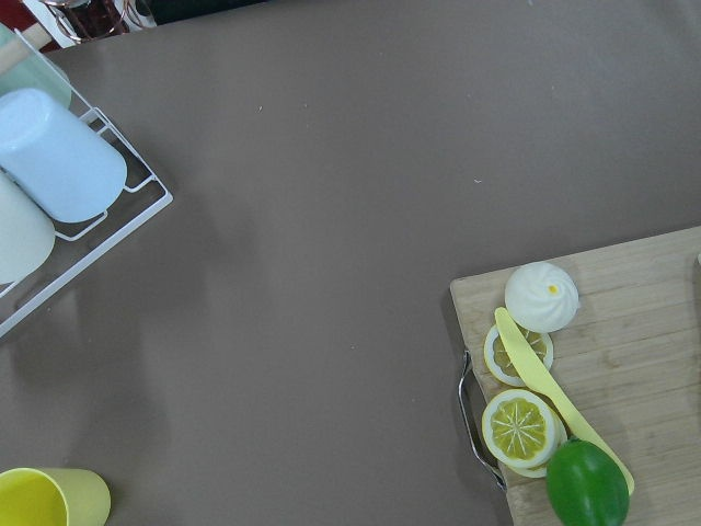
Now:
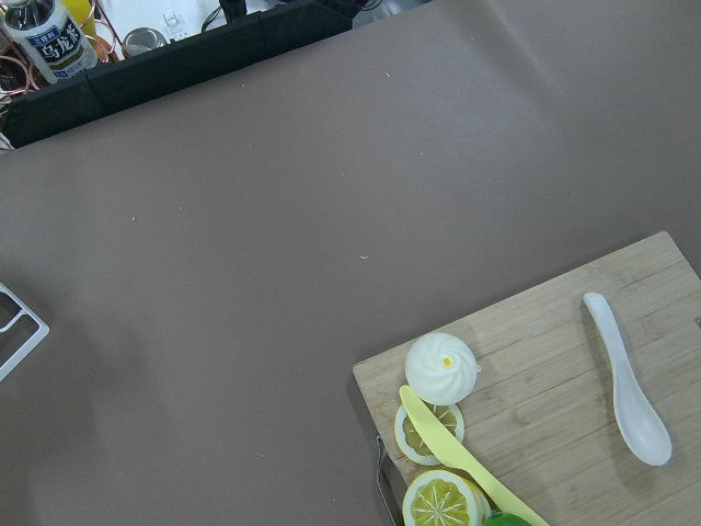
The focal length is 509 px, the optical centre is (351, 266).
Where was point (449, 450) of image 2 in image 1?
[535, 376]
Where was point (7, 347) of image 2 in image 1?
[133, 208]
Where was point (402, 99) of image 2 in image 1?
[542, 29]
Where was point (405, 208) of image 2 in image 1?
[527, 140]
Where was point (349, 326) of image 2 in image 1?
[453, 244]
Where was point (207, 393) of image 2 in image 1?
[309, 282]
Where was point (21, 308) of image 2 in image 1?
[151, 174]
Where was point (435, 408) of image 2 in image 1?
[528, 333]
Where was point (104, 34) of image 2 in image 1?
out of view
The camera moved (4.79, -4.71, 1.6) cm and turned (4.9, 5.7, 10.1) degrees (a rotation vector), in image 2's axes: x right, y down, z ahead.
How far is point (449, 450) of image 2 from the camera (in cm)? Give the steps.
In image 1: (535, 376)
Lens distortion: small
Without the rotation = (535, 376) rotated by (-4.9, -5.7, -10.1) degrees = (503, 388)
Parallax in y = 388 - 450 = -62 px
Pixels from centre = 388 - 266 = 122 px
Depth = (focal length × move down - pixels from centre × move ahead) / parallax = (509 × (-4.71) - 122 × 1.6) / (-62) = (-2397.39 - 195.2) / (-62) = -2592.59 / (-62) = 41.8 cm
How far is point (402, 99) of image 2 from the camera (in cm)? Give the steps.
In image 1: (542, 29)
Lens distortion: small
Without the rotation = (542, 29) rotated by (-4.9, -5.7, -10.1) degrees = (443, 62)
Parallax in x = 443 - 402 = 41 px
Pixels from centre = 443 - 351 = 92 px
Depth = (focal length × move right - pixels from centre × move ahead) / parallax = (509 × 4.79 - 92 × 1.6) / 41 = (2438.11 - 147.2) / 41 = 2290.91 / 41 = 55.9 cm
